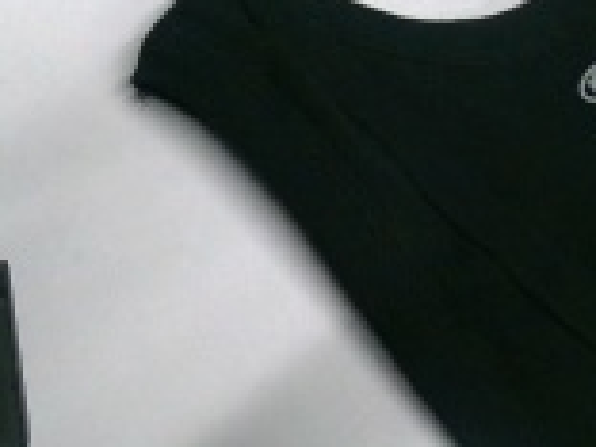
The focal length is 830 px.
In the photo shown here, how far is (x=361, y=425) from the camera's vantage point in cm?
16.5

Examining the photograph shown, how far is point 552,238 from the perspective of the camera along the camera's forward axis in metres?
0.193

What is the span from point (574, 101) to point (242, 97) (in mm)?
90

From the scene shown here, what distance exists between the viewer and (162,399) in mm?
159

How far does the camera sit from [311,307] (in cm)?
17.5

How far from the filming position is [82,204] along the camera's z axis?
175 millimetres

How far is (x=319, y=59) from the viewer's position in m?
0.204

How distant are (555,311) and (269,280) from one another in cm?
6.5

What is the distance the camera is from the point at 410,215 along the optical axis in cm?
18.7

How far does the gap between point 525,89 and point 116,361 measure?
0.411ft

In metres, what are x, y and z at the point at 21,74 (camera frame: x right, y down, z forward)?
(-0.061, -0.033, 0.187)

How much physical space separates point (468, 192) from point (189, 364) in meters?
0.077

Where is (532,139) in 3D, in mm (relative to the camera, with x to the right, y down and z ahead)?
(60, -21, 208)

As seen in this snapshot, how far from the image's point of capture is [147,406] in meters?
0.158

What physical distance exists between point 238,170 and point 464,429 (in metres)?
0.075

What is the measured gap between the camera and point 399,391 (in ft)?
0.557

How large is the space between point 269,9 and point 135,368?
0.096 m

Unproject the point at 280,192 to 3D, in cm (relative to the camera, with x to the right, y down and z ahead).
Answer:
(-0.3, -0.7, 18.3)
